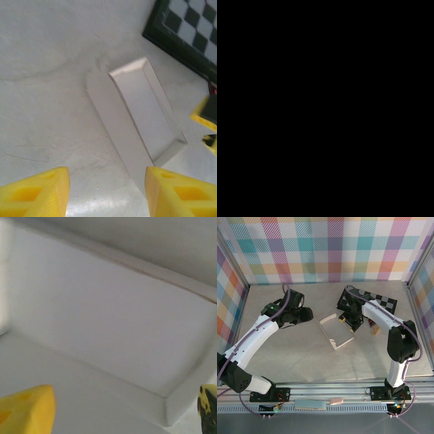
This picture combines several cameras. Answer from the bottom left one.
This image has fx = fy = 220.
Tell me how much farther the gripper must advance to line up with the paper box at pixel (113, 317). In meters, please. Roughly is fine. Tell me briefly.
Close to 0.10 meters.
